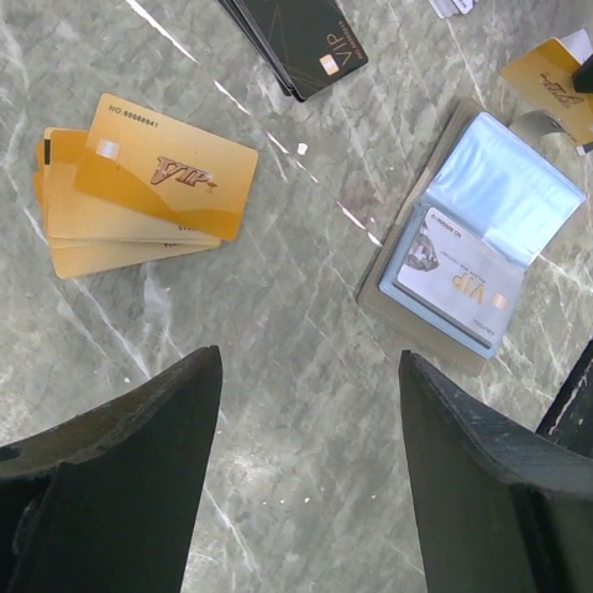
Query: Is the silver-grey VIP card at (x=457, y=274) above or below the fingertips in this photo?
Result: above
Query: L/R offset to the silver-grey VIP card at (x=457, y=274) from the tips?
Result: right by 8.5 cm
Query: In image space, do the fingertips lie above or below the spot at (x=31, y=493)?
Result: above
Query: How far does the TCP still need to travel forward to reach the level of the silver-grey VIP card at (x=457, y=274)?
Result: approximately 14.7 cm
